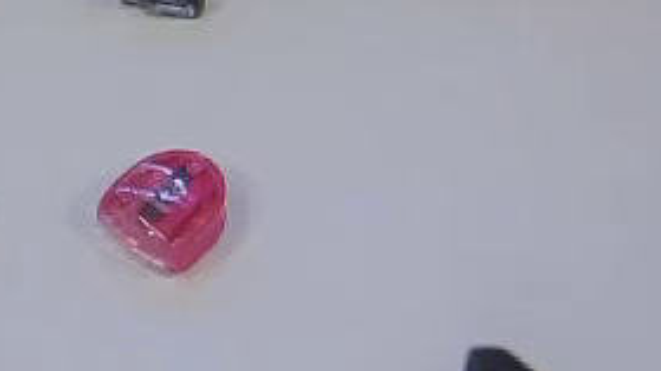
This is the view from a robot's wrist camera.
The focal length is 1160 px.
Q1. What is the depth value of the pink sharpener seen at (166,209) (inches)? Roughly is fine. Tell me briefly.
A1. The camera sees the pink sharpener seen at (166,209) at a depth of 15 inches.

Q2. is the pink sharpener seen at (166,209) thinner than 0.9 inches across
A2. nope

